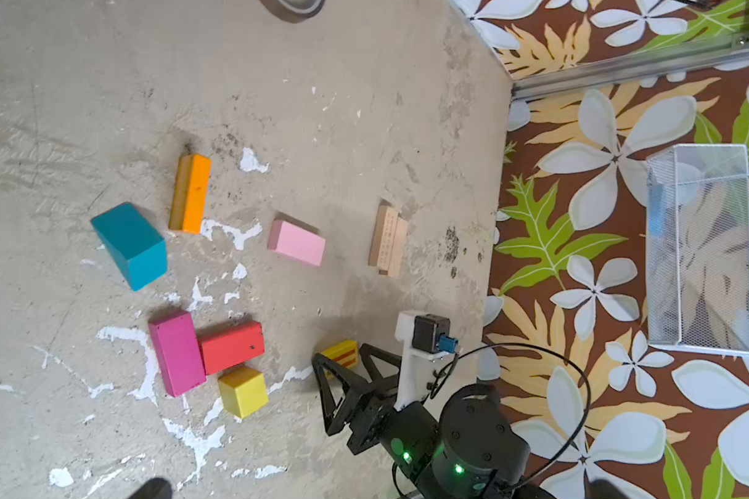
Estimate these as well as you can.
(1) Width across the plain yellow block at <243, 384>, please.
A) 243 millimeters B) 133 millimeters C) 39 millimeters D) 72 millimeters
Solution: C) 39 millimeters
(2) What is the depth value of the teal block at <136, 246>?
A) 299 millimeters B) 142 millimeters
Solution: A) 299 millimeters
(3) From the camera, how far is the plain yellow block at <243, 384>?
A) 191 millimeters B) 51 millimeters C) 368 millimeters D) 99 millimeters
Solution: C) 368 millimeters
